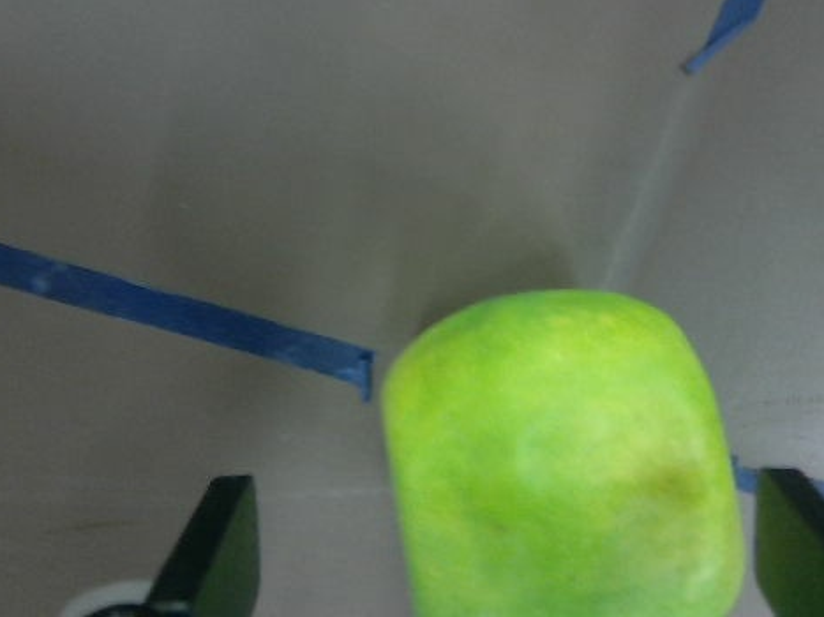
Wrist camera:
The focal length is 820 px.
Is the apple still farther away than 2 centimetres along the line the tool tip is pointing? no
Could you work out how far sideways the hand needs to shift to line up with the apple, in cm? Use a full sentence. To be in line with the apple, the fingertips should slide 1.3 centimetres to the right.
